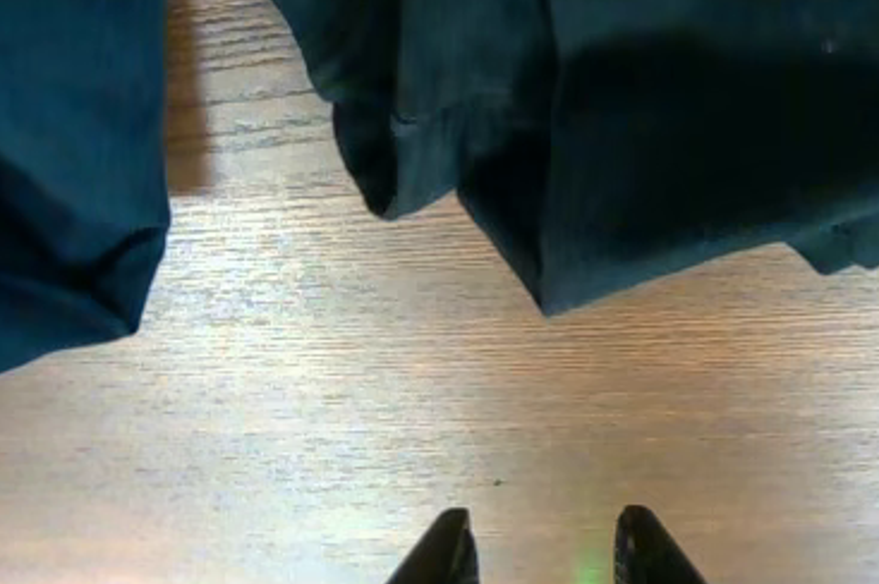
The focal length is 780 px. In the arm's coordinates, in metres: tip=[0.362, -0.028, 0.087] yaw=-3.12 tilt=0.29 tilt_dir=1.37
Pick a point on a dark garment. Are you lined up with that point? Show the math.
Dark garment: at (841, 46)
Where the gripper would land: (573, 219)
Gap right in the image ≈ 0.044 m
Gap up in the image ≈ 0.029 m
Image right, in the arm's axes = (cos(yaw), sin(yaw)) = (cos(-3.12), sin(-3.12)) = (-1.000, -0.022)
Image up, in the arm's axes = (-sin(yaw), cos(yaw)) = (0.022, -1.000)
Move = gap right × image right + gap up × image up = 0.044 × (-1.000, -0.022) + 0.029 × (0.022, -1.000) = (-0.043, -0.030) m
Target = tip + move = (0.362, -0.028) + (-0.043, -0.030) = (0.319, -0.058) m
Length of the move = √((-0.043)² + (-0.030)²) = 0.052 m
Lined up (within 0.02 m)? 0.052 ≥ 0.02, so no
